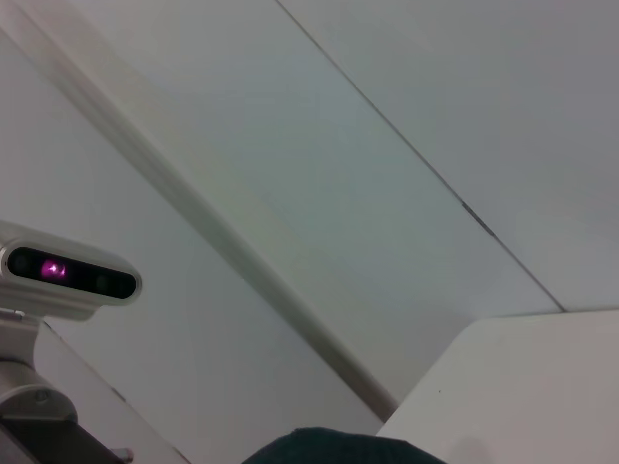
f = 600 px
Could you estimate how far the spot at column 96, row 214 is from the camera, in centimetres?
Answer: About 116.2 centimetres.
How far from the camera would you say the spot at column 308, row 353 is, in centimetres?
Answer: About 123.8 centimetres.
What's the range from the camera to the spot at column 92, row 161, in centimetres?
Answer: About 115.0 centimetres.
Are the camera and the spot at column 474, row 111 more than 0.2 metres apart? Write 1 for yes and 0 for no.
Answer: 1
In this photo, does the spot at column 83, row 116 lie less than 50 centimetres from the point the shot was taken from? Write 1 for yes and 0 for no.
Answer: 0
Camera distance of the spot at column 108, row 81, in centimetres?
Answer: About 94.7 centimetres.
